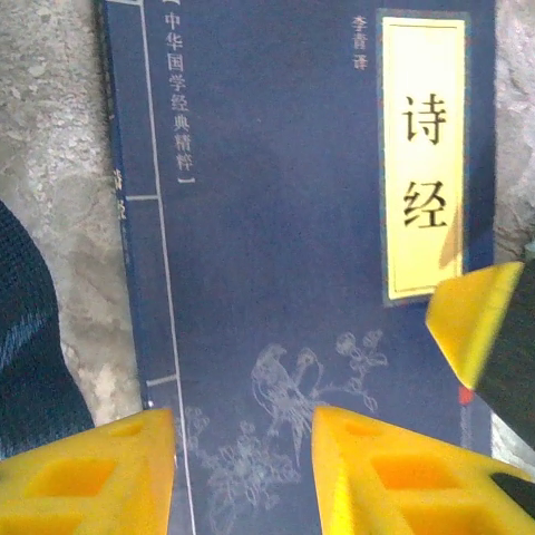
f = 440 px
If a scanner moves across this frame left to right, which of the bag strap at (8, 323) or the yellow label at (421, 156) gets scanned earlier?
the bag strap
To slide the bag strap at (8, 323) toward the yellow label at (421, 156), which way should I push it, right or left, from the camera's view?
right
